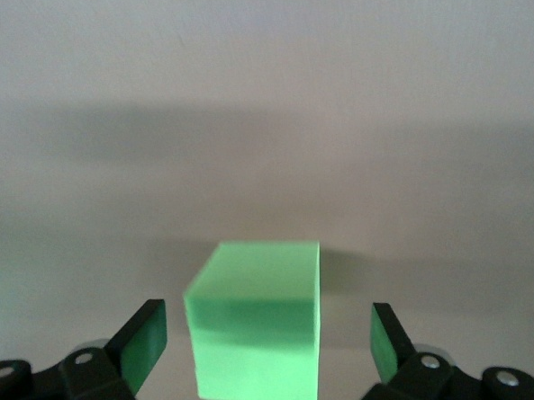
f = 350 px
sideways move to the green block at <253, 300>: Left by 0.2 inches.
